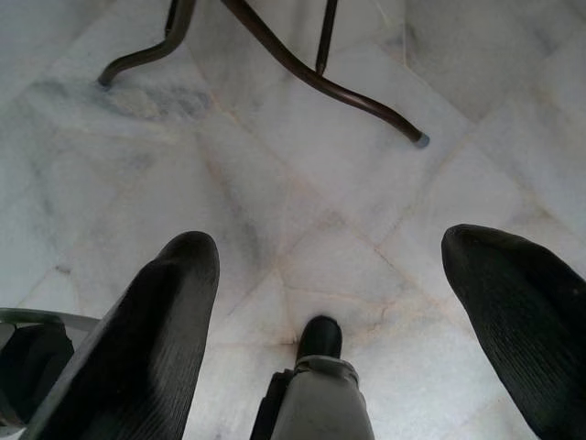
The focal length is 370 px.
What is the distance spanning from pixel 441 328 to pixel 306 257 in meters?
0.258

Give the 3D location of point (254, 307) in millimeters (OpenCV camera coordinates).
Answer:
(-69, 158, 656)

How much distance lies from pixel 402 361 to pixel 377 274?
14.9 cm

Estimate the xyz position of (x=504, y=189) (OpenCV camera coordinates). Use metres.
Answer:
(0.377, -0.051, 0.655)

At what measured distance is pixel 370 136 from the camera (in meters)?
0.688

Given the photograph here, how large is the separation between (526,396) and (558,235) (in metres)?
0.702

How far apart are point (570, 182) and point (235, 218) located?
0.600 metres

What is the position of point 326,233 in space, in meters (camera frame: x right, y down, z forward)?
(0.060, 0.027, 0.665)

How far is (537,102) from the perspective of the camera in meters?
0.678

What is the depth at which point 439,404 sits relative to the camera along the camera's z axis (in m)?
0.609

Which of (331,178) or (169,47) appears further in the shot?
(331,178)

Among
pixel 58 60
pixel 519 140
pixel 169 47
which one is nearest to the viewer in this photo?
pixel 169 47

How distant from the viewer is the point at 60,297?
69.9 cm

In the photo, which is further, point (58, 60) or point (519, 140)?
point (58, 60)

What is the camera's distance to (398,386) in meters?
0.617

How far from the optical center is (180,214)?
2.290ft

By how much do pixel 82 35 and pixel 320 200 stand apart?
650 millimetres

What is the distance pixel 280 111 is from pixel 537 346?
0.685m

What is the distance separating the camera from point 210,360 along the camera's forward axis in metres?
0.650

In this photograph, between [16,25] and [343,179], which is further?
[16,25]

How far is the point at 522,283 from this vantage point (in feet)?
0.228

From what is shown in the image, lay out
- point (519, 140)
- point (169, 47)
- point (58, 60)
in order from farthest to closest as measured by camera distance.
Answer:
1. point (58, 60)
2. point (519, 140)
3. point (169, 47)

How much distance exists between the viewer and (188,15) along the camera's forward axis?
1.637 ft
